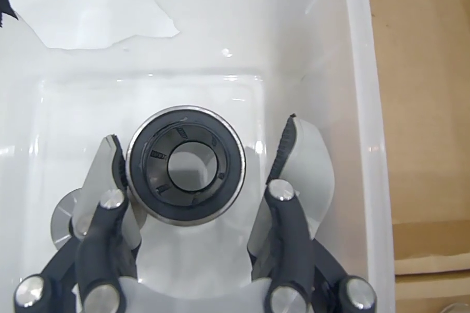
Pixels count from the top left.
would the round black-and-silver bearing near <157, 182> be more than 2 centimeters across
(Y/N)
Y
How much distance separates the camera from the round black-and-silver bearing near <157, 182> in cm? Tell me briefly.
Somewhere near 10.6 centimeters.
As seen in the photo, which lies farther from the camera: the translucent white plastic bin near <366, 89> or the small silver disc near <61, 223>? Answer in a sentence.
The small silver disc, it's more distant.
